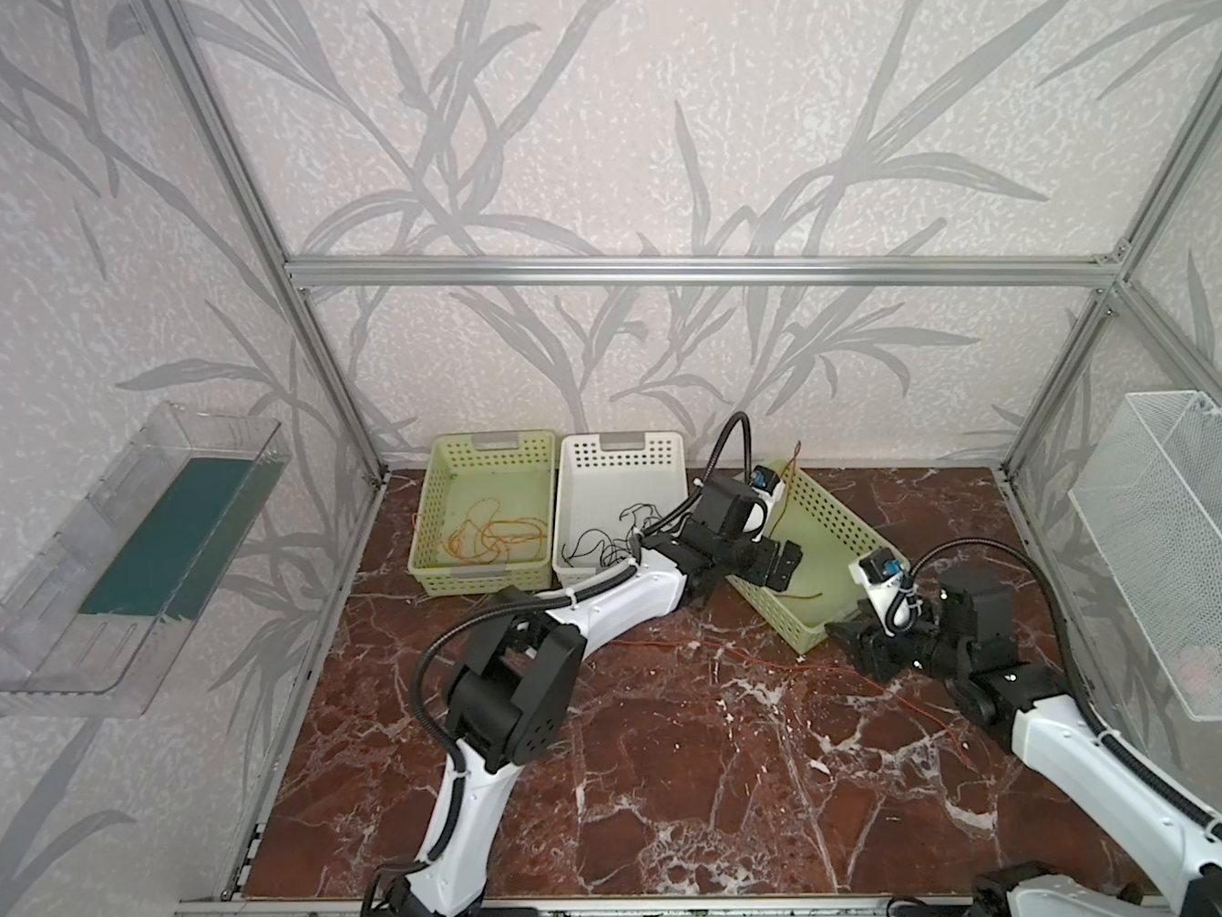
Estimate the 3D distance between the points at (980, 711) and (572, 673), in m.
0.373
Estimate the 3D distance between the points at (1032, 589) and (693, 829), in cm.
66.4
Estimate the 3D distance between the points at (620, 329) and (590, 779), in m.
0.674
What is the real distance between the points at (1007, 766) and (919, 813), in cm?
14.6
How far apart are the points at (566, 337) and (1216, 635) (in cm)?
96.0
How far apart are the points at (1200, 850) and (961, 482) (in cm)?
85.8
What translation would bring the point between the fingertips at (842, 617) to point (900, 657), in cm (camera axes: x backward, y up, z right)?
10.9, -2.9, 3.6
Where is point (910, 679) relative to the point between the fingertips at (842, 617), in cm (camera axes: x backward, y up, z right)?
-11.5, -10.6, 12.9
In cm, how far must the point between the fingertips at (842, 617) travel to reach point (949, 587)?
20.4
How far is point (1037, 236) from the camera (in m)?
0.953
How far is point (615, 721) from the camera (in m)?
0.926
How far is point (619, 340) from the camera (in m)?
1.085
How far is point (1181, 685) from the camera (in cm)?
74.3
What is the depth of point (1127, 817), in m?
0.489
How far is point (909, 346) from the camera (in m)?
1.100
